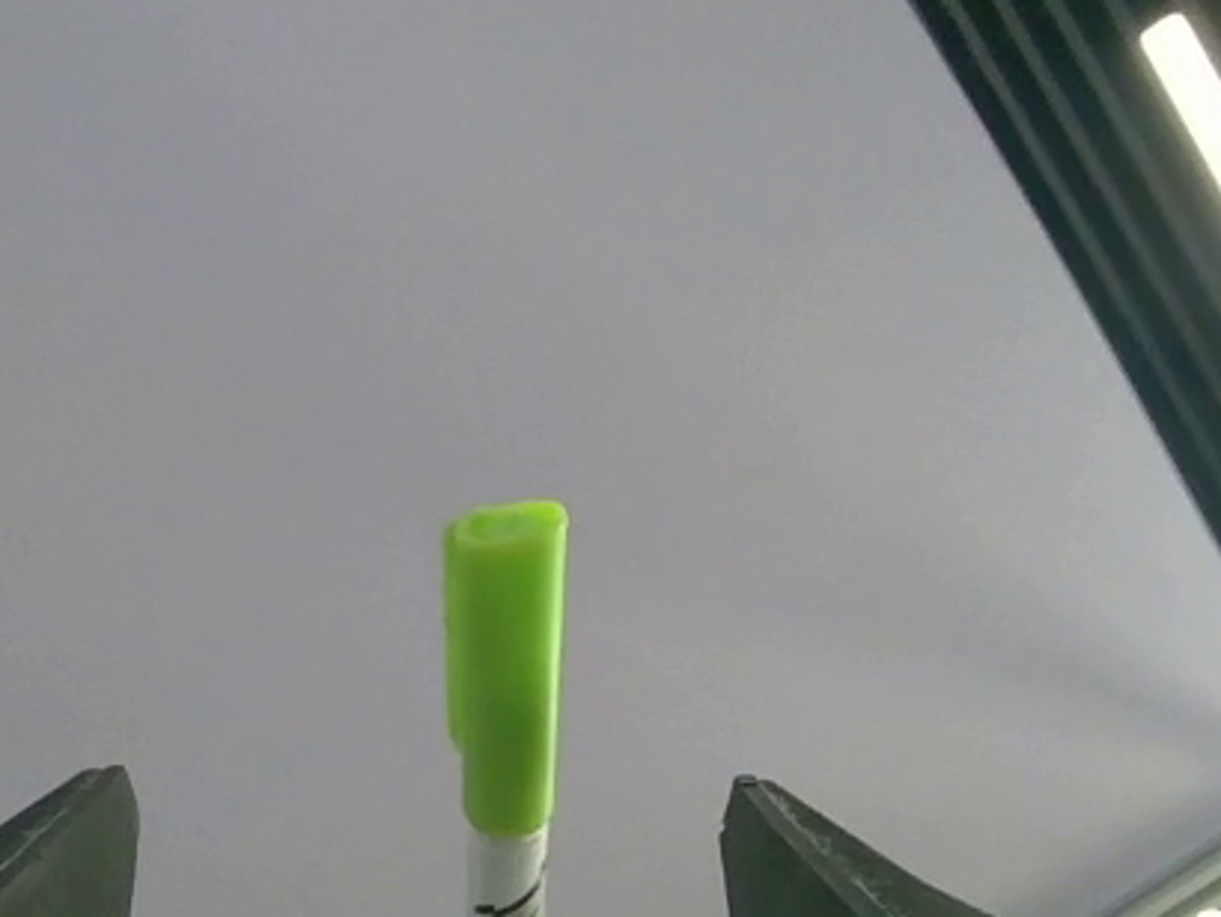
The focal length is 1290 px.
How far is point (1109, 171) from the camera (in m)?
2.541
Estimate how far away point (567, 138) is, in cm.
81.5
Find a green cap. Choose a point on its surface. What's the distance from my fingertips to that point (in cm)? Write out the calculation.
Where the fingertips would meet: pixel (434, 797), depth ≈ 14.9 cm
Green cap: pixel (504, 540), depth ≈ 12.9 cm
Forward = object depth - fingertip depth = 12.9 - 14.9 = -2.0 cm
Right of the fingertips ≈ 0.7 cm
Down from the fingertips ≈ -2.8 cm
Total distance = √(forward² + right² + down²) = √((-2.0)² + 0.7² + (-2.8)²) = 3.5 cm
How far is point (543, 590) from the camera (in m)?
0.133
